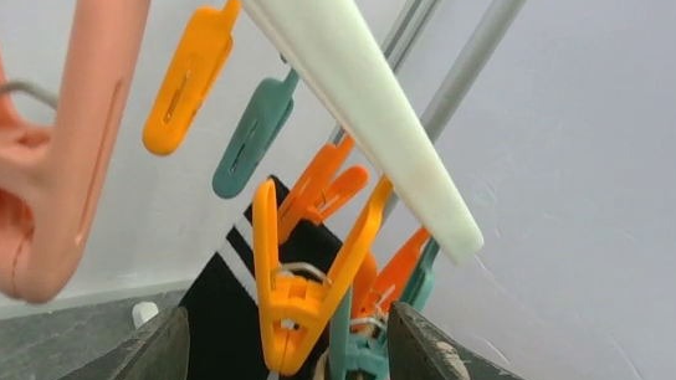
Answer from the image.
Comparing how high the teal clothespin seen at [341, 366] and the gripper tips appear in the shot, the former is lower.
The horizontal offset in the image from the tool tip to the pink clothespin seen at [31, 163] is 3.6 cm to the left.
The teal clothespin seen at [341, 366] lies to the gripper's right.
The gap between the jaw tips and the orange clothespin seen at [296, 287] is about 1.0 cm.
